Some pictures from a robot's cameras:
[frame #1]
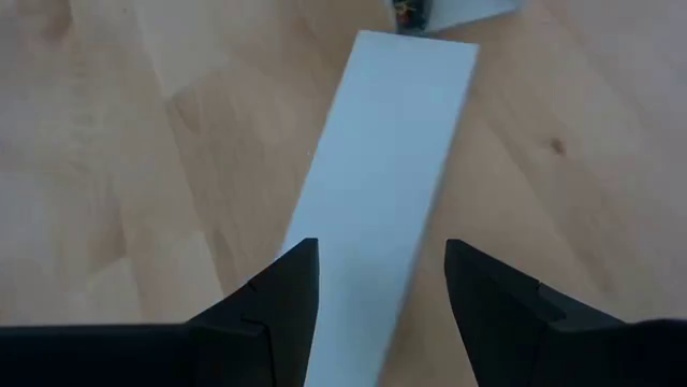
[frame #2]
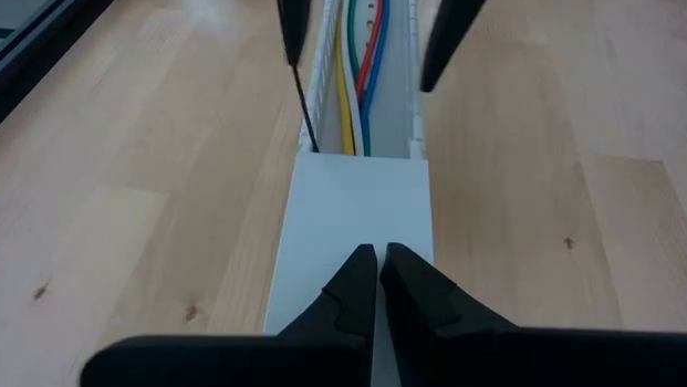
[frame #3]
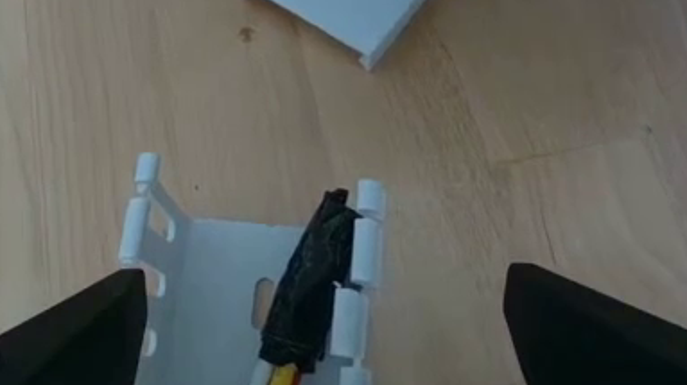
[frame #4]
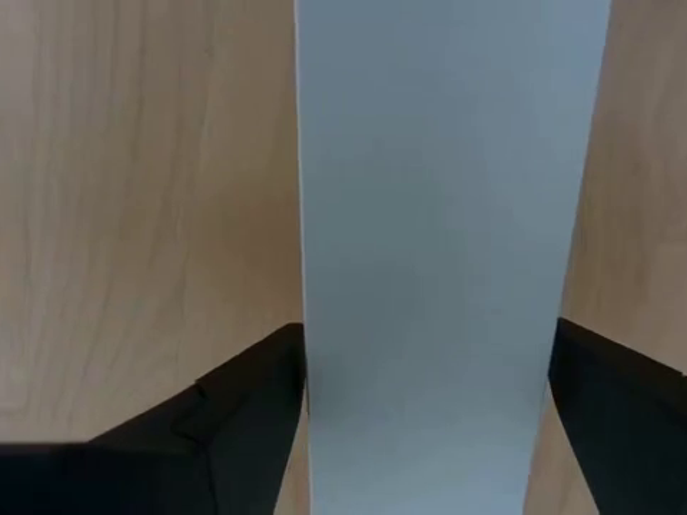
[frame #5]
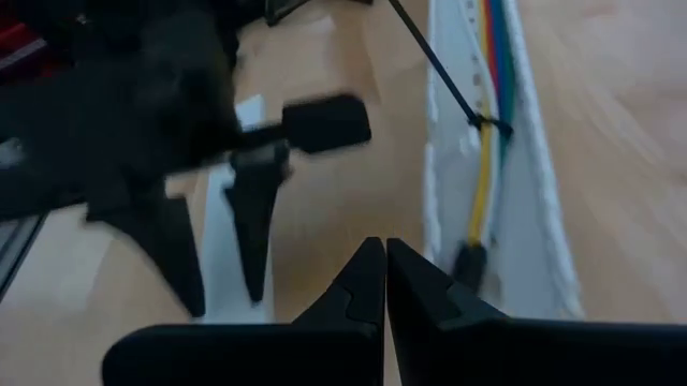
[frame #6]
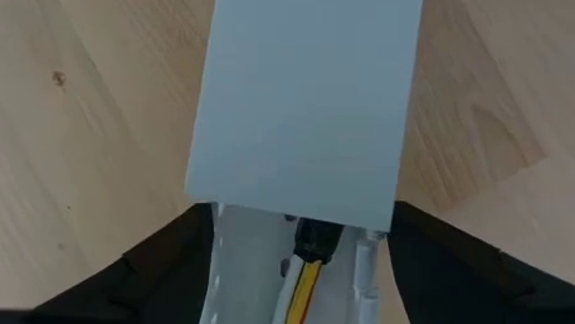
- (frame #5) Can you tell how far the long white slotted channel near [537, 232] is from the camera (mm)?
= 171
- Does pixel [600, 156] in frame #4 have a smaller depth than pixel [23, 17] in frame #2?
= yes
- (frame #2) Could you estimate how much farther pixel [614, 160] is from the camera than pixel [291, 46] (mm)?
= 57
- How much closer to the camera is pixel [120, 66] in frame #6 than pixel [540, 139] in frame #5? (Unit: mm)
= 44
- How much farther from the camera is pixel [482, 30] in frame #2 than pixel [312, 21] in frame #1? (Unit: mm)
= 86
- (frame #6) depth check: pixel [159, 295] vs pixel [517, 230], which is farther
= pixel [517, 230]
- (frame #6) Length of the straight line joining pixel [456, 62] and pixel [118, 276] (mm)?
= 135
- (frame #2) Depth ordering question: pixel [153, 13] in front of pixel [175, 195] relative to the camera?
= no
